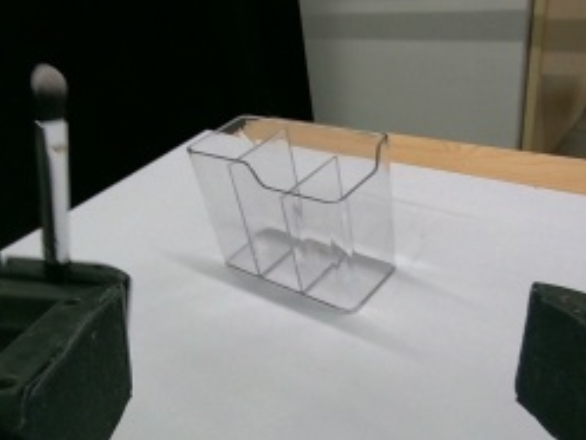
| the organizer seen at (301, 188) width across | 13.6 centimeters |
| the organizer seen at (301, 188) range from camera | 32.4 centimeters |
